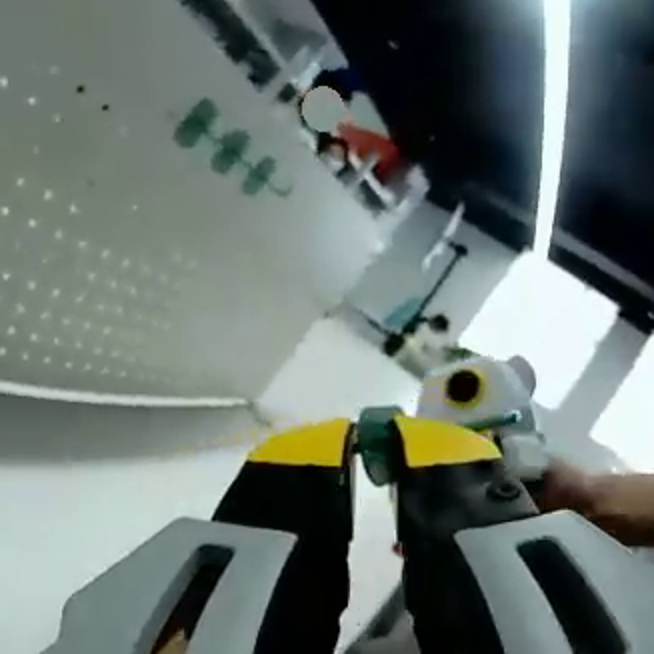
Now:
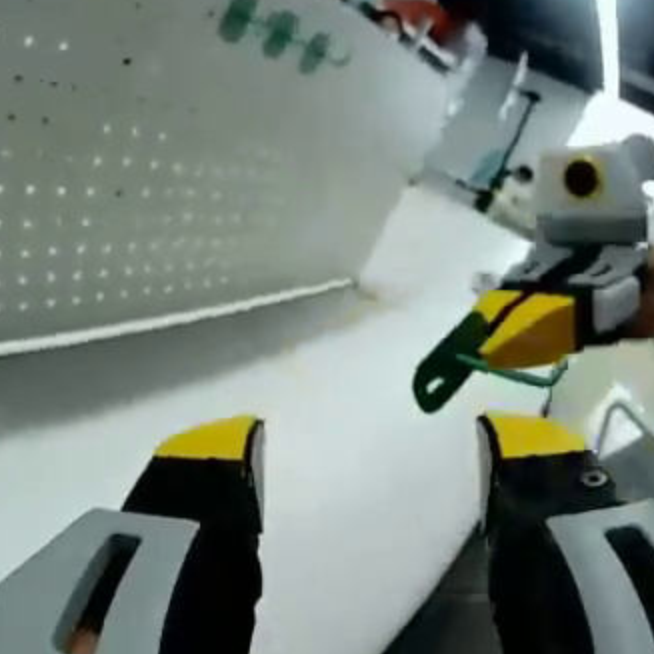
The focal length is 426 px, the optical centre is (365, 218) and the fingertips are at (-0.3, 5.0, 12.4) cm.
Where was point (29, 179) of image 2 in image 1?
out of view
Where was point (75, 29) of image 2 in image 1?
[47, 87]
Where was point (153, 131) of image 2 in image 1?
[90, 211]
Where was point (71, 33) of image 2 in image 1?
[42, 89]
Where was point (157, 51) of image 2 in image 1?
[113, 137]
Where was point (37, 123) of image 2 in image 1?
out of view
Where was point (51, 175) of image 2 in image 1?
out of view
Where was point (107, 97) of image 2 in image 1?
[56, 165]
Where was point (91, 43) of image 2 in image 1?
[56, 107]
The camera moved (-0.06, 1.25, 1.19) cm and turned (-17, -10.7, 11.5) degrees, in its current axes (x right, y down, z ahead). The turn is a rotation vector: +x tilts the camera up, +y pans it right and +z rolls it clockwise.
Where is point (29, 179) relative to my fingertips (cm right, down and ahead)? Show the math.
Same point in image 1: out of view, so can't triangulate
Depth by eye ≈ 22.8 cm
Right of the camera ≈ -23.6 cm
Down from the camera ≈ -2.8 cm
Offset = (right, down, depth) - fingertips = (-23.6, -2.8, 22.8) - (-0.3, 5.0, 12.4) = (-23.3, -7.8, 10.4) cm
Between the fingers? no
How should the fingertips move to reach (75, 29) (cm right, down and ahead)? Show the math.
Same point in image 1: (47, 87)
Lens distortion: too large to triangulate
Depth by eye ≈ 20.6 cm
Right of the camera ≈ -18.7 cm
Down from the camera ≈ -12.2 cm
Offset = (right, down, depth) - fingertips = (-18.7, -12.2, 20.6) - (-0.3, 5.0, 12.4) = (-18.4, -17.2, 8.2) cm
Between the fingers? no
